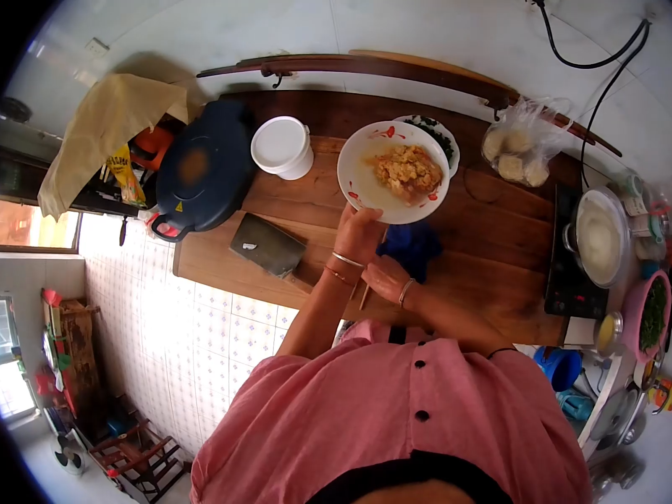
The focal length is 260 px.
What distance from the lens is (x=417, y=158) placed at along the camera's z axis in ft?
1.311

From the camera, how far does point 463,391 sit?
0.210m

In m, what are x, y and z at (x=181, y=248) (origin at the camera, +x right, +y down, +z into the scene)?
(-0.471, -0.014, 0.687)

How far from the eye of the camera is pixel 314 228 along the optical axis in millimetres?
622

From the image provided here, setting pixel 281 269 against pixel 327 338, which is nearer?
pixel 327 338

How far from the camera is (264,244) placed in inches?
24.73

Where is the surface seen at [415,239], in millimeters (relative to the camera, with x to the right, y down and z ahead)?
(172, -28, 546)

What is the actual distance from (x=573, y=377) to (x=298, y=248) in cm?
201.6

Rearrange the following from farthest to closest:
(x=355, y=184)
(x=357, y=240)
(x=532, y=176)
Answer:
(x=532, y=176) → (x=355, y=184) → (x=357, y=240)

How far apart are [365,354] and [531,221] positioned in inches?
22.83

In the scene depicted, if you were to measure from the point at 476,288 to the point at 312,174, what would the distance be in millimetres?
497

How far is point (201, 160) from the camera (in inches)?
22.49

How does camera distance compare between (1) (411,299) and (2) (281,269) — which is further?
(2) (281,269)

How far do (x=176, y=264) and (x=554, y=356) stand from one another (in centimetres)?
191.4

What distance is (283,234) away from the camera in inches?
24.57

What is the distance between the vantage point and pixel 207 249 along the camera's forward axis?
673 mm

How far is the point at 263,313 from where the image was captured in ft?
4.801

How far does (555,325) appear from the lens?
1.723 feet

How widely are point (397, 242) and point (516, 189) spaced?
0.370 m

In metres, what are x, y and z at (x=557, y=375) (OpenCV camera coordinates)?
(1.353, 0.783, 1.029)

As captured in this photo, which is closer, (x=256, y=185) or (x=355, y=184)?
(x=355, y=184)

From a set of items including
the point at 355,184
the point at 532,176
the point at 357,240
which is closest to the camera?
the point at 357,240

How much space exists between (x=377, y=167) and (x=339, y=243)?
0.491 ft
